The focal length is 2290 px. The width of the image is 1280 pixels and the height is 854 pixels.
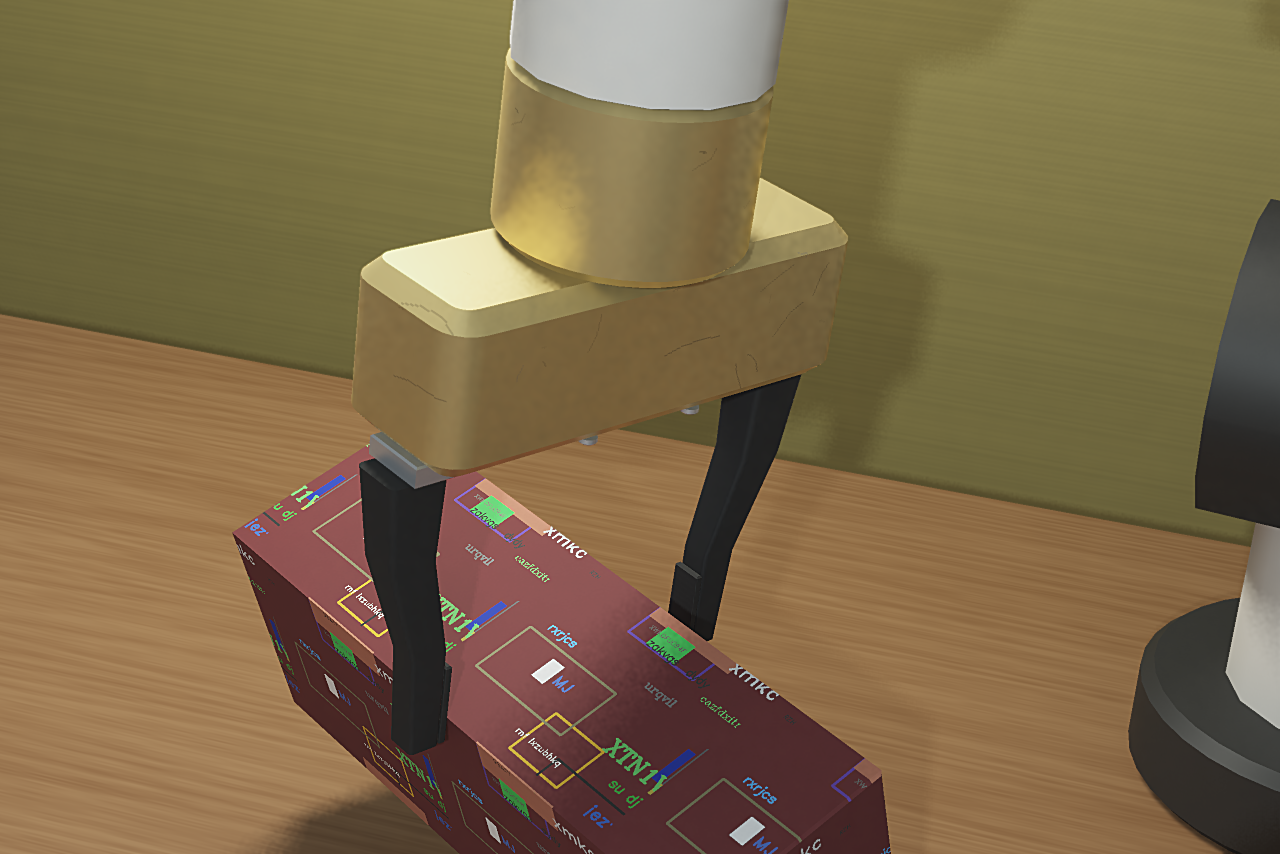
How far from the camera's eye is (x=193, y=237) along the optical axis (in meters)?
1.207

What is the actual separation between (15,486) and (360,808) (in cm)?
26.1

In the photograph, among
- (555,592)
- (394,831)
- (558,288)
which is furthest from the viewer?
(394,831)

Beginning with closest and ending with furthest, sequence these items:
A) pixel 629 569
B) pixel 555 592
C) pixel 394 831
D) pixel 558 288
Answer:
pixel 558 288, pixel 555 592, pixel 394 831, pixel 629 569

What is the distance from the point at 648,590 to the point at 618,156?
0.365 metres

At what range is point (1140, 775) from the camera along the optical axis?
773 millimetres

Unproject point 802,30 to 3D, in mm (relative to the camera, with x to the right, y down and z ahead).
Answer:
(76, -185, 1066)

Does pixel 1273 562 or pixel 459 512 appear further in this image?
pixel 1273 562

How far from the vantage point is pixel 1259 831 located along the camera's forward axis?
2.371 ft

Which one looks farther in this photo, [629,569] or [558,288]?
[629,569]

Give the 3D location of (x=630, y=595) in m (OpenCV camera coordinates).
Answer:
(-0.003, 0.046, 0.621)

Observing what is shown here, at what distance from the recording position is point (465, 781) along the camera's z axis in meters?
0.615

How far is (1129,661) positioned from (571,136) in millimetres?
403

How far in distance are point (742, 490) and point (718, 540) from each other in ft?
0.053

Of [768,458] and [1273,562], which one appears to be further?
[1273,562]

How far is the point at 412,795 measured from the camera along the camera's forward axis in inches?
26.11

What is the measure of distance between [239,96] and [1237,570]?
0.557 m

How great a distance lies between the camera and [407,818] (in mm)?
725

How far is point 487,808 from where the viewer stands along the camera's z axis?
2.009 feet

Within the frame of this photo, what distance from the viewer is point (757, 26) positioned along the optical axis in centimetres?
51.9

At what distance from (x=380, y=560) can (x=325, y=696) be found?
0.133 m

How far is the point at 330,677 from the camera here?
0.664 meters

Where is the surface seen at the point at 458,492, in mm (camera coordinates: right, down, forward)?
(-52, 19, 662)
